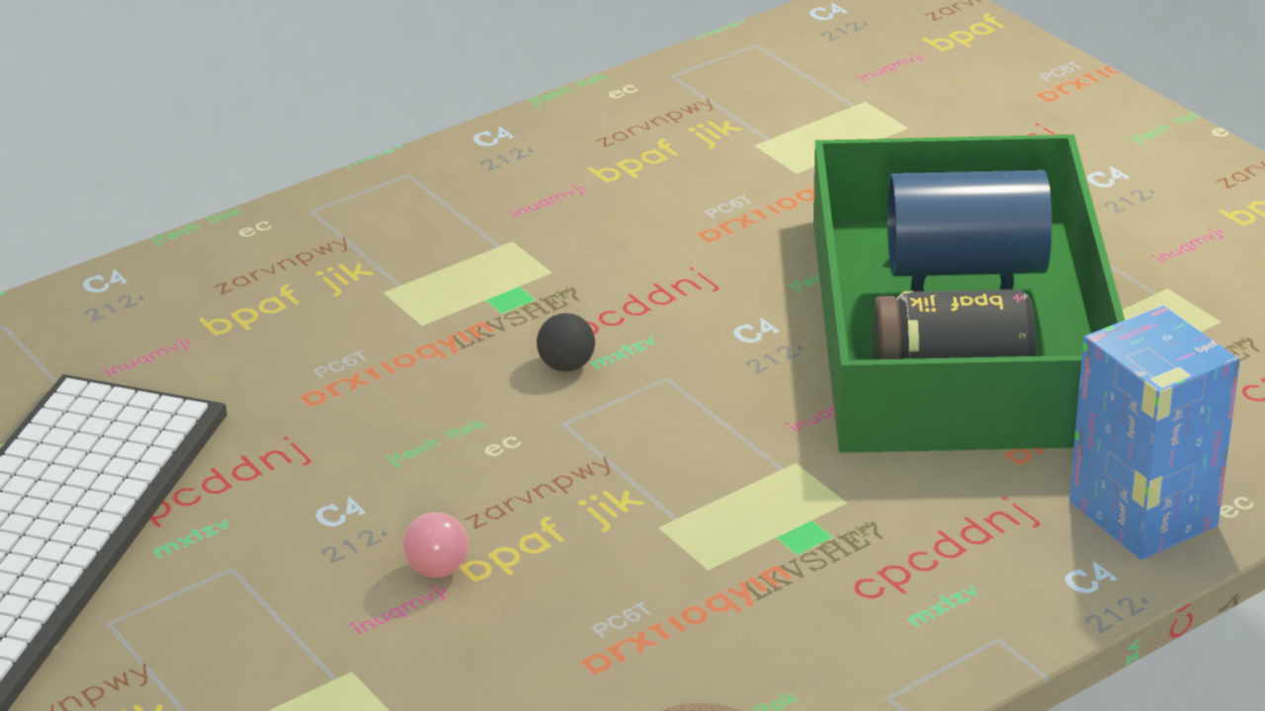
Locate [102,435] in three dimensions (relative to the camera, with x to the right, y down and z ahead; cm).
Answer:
(-37.2, 5.6, 188.4)

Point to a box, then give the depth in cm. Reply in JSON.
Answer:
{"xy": [1152, 431], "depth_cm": 170.9}

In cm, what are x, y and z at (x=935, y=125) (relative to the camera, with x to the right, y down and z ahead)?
(25.2, -19.1, 223.3)

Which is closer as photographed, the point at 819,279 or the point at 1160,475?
the point at 1160,475

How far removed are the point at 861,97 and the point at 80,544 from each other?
2.697 feet

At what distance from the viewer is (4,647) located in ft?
5.572

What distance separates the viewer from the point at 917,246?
193.7 centimetres

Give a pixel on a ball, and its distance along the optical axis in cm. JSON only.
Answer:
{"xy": [565, 342], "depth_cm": 193.0}

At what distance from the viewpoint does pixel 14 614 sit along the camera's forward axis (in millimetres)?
1724

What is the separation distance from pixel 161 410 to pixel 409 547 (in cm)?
25.7

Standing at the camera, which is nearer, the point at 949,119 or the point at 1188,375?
the point at 1188,375

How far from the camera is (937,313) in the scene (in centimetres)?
188.0

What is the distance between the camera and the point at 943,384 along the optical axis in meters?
1.838

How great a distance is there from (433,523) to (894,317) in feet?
1.203

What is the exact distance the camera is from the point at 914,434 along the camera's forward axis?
1.862 meters

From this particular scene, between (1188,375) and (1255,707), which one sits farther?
(1255,707)

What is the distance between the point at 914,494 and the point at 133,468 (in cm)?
53.5

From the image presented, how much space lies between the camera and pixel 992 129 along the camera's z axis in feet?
7.303

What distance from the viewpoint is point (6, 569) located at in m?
1.761
